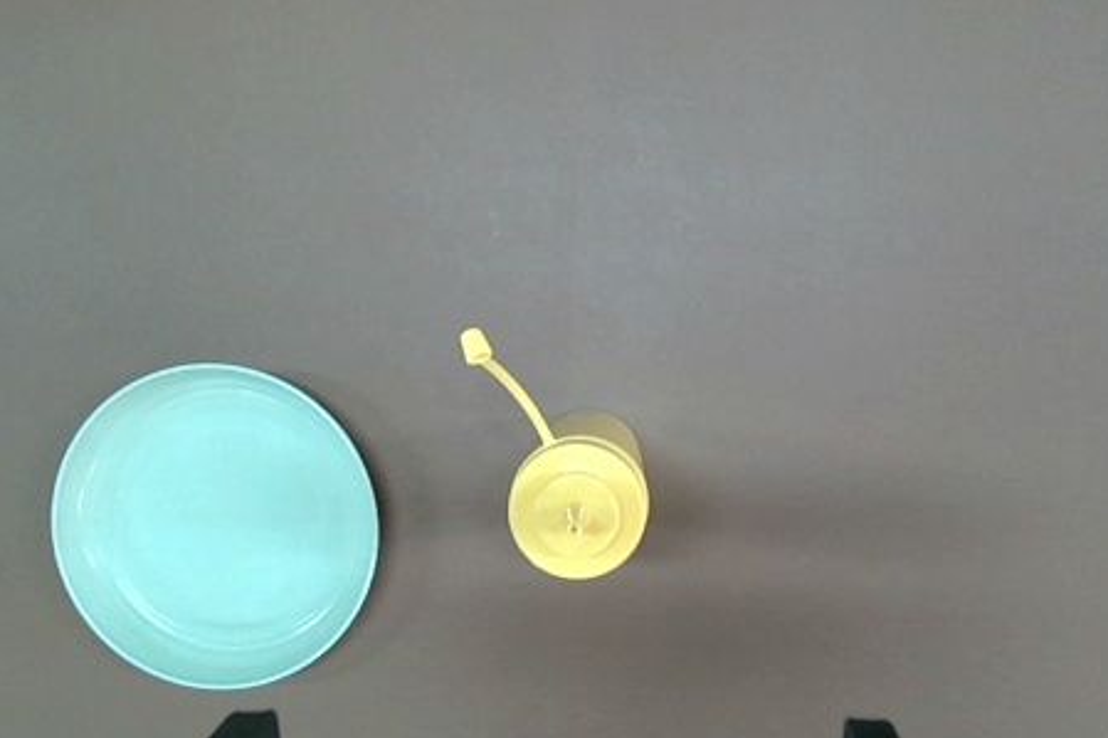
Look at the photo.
Determine whether the mint-green plate is wider than 7.9 centimeters. Format: JSON
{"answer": true}
which of the mint-green plate and the yellow bottle does the camera see from farther away
Format: JSON
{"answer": "mint-green plate"}
Say how far the yellow bottle located at [581, 489] is from the mint-green plate located at [213, 502]. (in centimeters) Format: JSON
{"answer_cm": 29.0}
